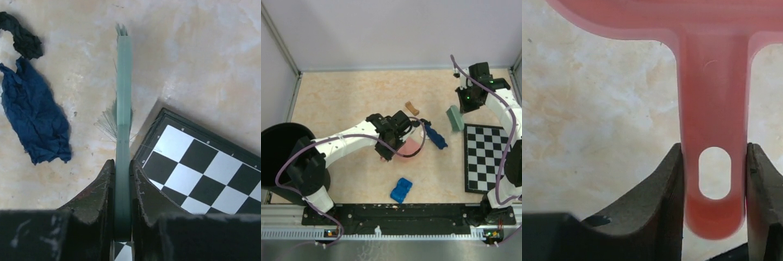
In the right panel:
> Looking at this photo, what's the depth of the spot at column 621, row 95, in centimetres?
23.6 centimetres
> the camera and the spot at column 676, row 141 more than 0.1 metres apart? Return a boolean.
true
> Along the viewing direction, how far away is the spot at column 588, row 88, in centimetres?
23.7 centimetres
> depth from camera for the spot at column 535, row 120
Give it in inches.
10.5 inches
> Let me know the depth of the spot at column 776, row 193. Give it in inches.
3.6 inches
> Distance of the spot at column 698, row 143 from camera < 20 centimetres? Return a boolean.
true
